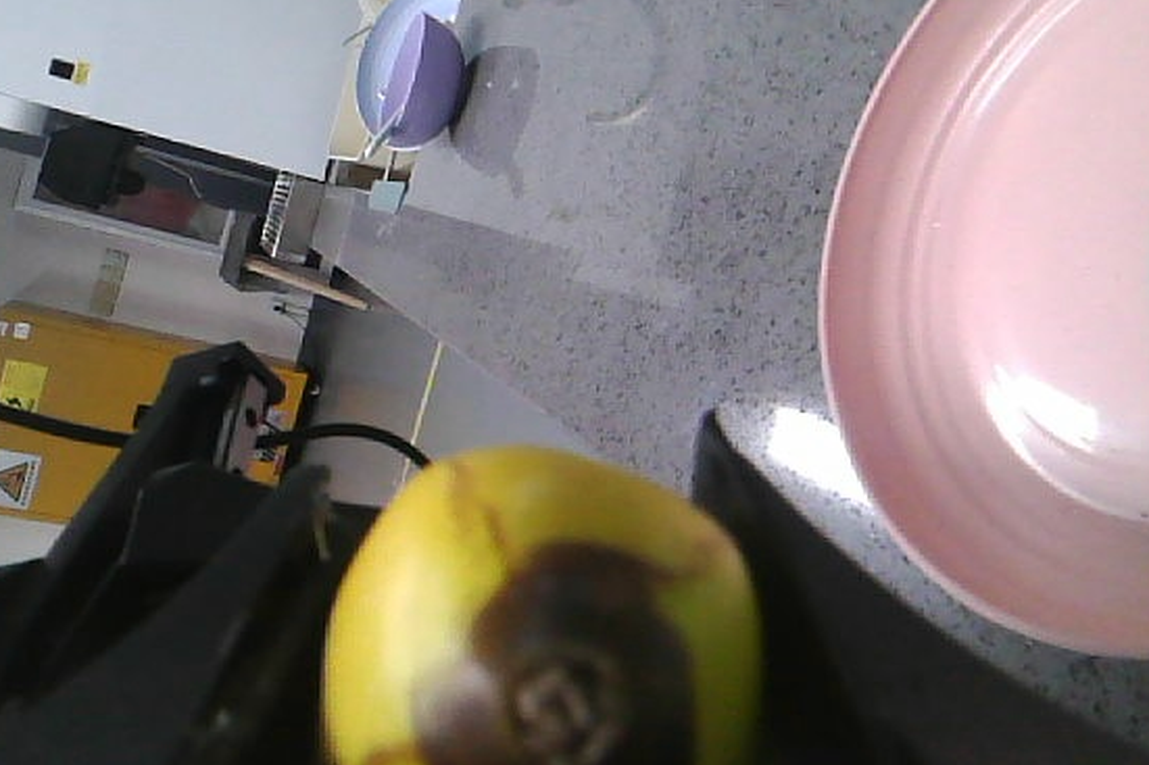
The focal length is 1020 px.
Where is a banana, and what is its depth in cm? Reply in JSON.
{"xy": [545, 620], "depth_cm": 7.0}
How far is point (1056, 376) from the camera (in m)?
0.26
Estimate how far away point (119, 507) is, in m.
0.22
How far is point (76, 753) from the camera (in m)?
0.07
